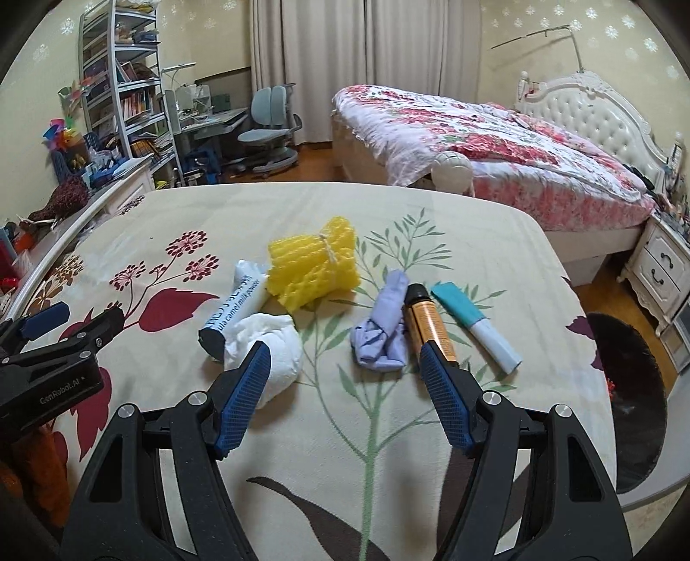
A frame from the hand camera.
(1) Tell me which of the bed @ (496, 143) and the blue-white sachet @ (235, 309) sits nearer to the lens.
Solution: blue-white sachet
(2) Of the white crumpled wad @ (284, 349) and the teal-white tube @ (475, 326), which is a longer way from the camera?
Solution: teal-white tube
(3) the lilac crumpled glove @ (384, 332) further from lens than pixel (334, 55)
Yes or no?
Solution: no
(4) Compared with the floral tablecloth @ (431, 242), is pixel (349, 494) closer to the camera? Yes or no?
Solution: yes
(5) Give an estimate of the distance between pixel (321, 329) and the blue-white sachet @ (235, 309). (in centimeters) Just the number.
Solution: 6
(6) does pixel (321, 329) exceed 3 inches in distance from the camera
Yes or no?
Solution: yes
